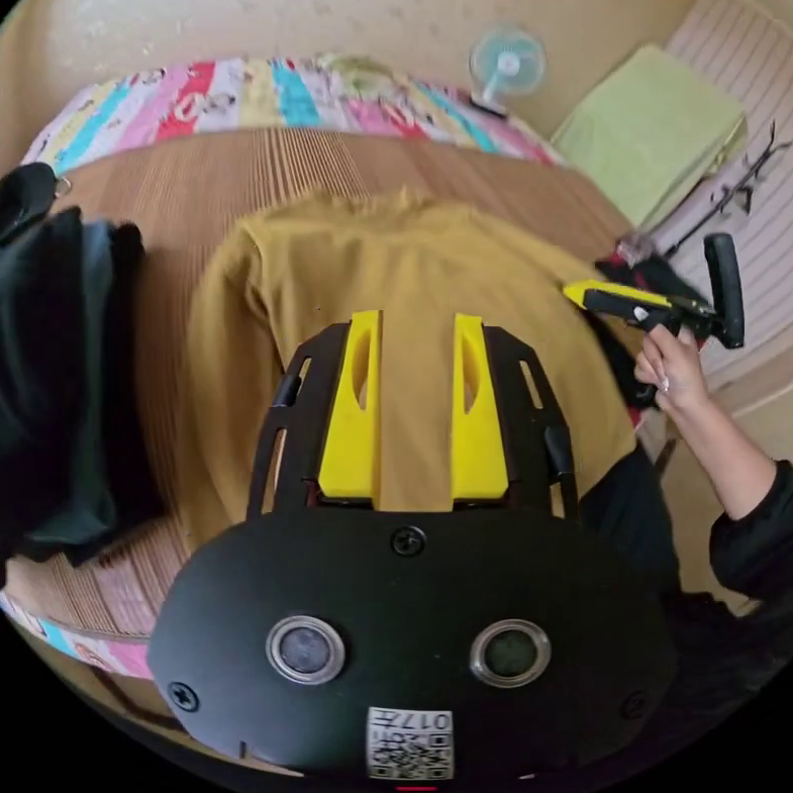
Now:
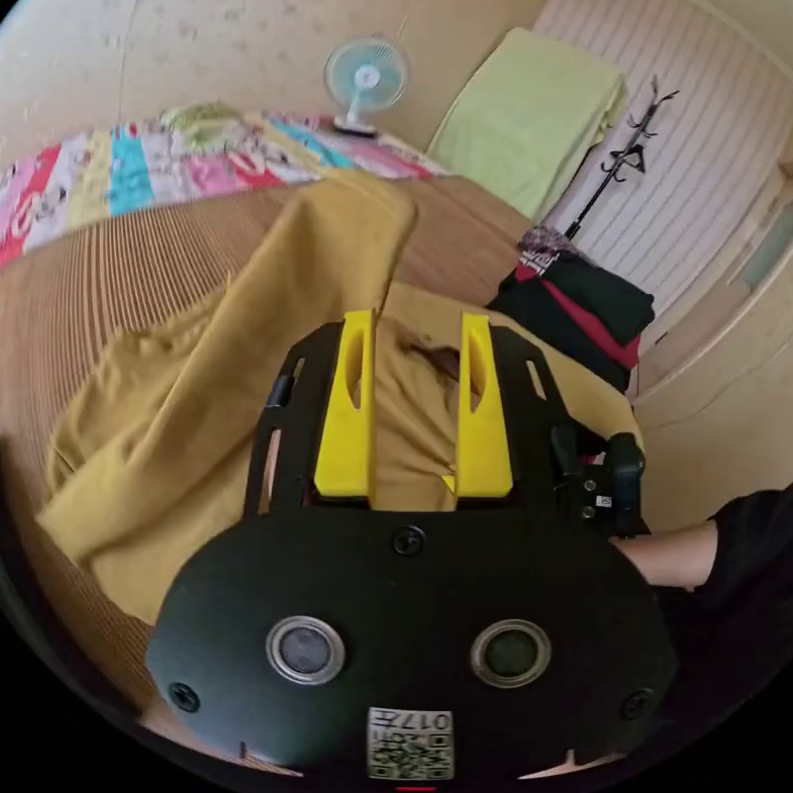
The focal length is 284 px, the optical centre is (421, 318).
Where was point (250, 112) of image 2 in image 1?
[397, 73]
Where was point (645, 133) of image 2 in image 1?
[756, 176]
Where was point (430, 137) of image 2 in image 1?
[555, 129]
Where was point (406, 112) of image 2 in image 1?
[538, 102]
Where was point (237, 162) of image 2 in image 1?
[391, 112]
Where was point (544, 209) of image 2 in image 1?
[650, 223]
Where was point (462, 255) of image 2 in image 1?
[568, 234]
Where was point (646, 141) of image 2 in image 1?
[756, 185]
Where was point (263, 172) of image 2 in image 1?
[412, 125]
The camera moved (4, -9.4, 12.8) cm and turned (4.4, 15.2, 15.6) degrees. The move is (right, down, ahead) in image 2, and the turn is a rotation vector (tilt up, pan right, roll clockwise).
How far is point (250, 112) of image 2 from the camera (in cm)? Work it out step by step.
Same point in image 1: (397, 73)
Lens distortion: too large to triangulate
Depth ≈ 88.3 cm
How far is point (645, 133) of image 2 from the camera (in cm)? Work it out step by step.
Same point in image 1: (756, 176)
Lens distortion: too large to triangulate
Depth ≈ 134.9 cm
